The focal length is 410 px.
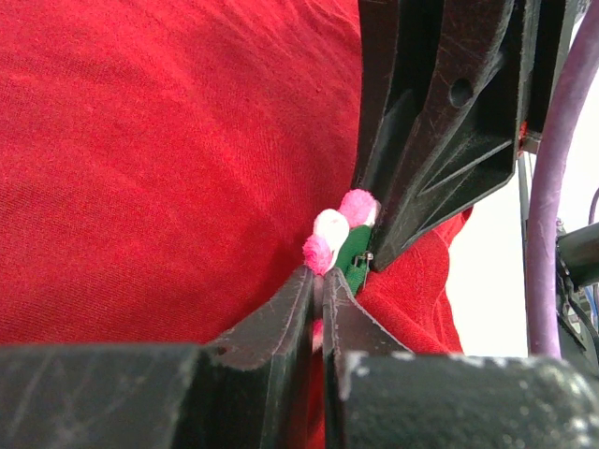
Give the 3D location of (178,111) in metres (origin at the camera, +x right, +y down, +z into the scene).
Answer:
(-0.050, -0.047, 0.172)

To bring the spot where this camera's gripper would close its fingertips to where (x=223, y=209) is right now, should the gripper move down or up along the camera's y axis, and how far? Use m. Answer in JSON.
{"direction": "up", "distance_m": 0.025}

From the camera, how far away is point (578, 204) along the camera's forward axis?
2.028 ft

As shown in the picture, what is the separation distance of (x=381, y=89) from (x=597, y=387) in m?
0.395

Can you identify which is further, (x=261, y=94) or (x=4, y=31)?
(x=261, y=94)

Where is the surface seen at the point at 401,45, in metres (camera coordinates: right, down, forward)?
(0.038, -0.066, 0.147)

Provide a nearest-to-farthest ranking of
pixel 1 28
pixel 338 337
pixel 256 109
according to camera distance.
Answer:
pixel 338 337 → pixel 1 28 → pixel 256 109

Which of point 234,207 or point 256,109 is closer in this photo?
point 234,207

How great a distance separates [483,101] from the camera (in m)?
0.156

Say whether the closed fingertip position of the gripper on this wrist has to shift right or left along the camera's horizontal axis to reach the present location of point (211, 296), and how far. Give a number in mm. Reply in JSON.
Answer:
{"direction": "left", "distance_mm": 38}

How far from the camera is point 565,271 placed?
0.414 metres

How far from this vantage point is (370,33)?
0.507 feet

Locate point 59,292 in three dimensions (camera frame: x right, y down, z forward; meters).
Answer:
(-0.065, 0.019, 0.116)

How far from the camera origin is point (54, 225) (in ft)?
0.403

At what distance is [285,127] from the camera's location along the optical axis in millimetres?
215

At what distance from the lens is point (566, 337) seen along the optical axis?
1.203ft

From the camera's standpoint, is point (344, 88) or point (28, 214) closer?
point (28, 214)

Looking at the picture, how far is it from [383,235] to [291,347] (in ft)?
0.292

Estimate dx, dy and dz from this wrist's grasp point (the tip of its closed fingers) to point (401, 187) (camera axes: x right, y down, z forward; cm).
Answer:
(3.2, -3.3, 0.5)

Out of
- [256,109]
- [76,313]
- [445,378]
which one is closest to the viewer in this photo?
[445,378]

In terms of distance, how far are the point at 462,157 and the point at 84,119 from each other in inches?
5.61

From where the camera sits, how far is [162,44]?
7.23 inches

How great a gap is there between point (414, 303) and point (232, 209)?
0.323 ft

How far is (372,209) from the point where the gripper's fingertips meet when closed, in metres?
0.035

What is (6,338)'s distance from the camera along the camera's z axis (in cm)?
10.4

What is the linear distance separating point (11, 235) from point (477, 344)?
254 mm
